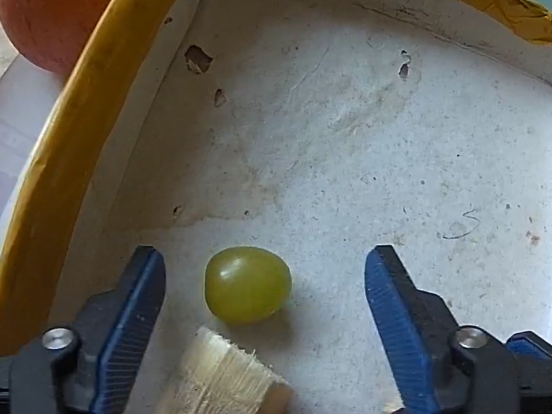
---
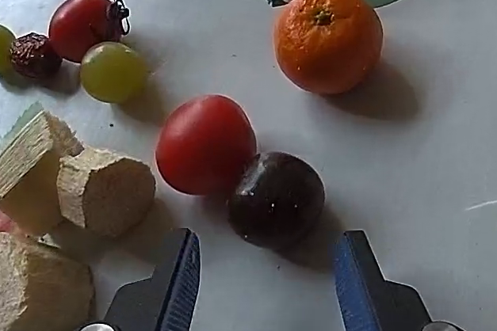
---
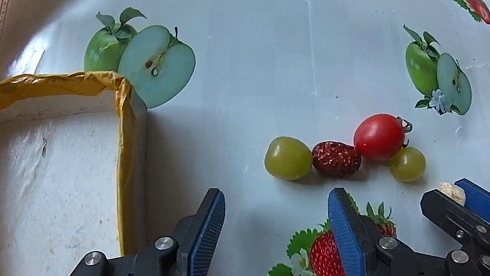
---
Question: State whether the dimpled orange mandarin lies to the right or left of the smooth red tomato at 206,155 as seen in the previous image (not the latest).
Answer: right

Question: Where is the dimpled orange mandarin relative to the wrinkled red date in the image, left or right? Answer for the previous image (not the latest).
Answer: right

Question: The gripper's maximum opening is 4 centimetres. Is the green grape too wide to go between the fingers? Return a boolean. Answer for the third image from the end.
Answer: False

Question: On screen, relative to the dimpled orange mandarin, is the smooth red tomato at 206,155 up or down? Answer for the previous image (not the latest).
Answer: down

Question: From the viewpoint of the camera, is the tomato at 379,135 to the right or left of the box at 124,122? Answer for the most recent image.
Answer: right

